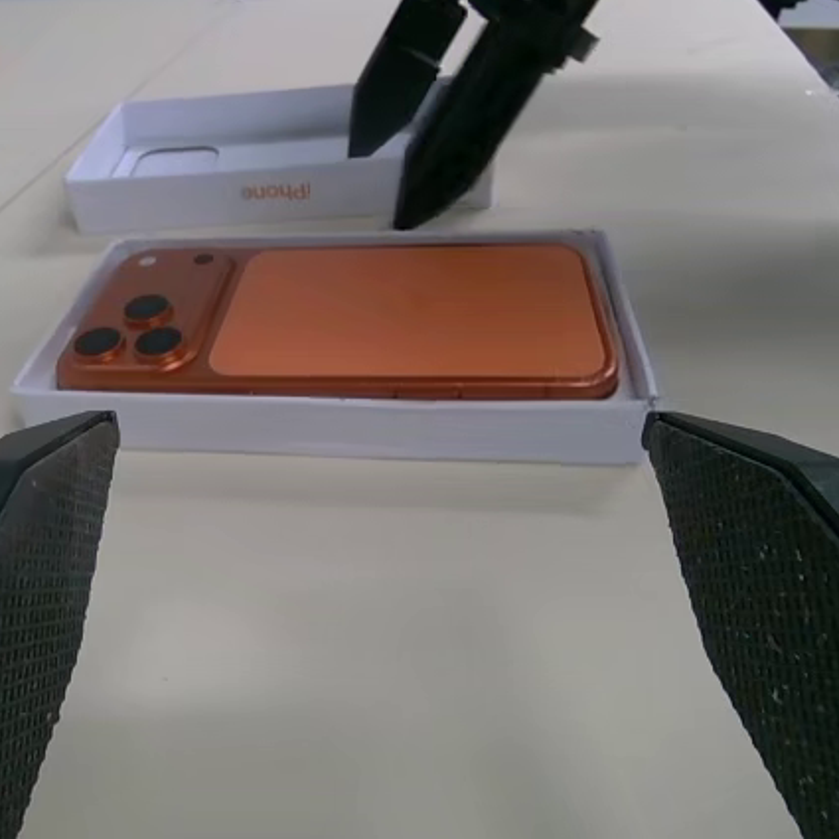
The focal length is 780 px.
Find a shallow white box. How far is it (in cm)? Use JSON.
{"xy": [330, 427], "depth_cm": 20.5}
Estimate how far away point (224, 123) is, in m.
0.39
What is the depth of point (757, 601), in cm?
7.7
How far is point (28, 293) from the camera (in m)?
0.30
